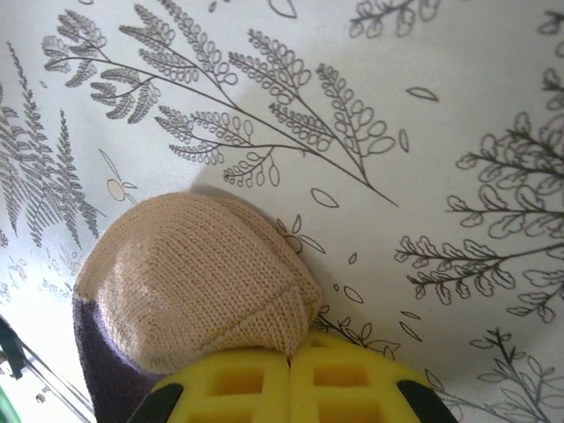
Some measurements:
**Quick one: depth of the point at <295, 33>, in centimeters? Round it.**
The point at <295, 33> sits about 6 centimeters away.

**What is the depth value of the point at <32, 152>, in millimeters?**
About 133 millimeters from the camera.

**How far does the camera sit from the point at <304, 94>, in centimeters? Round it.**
Close to 6 centimeters.

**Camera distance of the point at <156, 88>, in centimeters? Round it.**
Approximately 8 centimeters.

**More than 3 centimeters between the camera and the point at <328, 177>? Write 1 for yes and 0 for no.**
1

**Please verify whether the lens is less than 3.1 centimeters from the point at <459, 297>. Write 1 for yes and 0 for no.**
0

